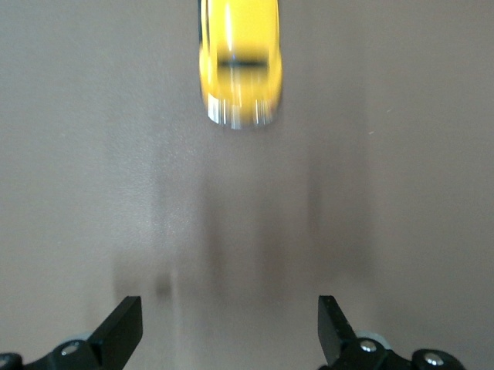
**I'm trying to aim at the yellow beetle car seen at (241, 69) — tell me the sideways and up/down shift.**
Right by 6 mm, up by 124 mm.

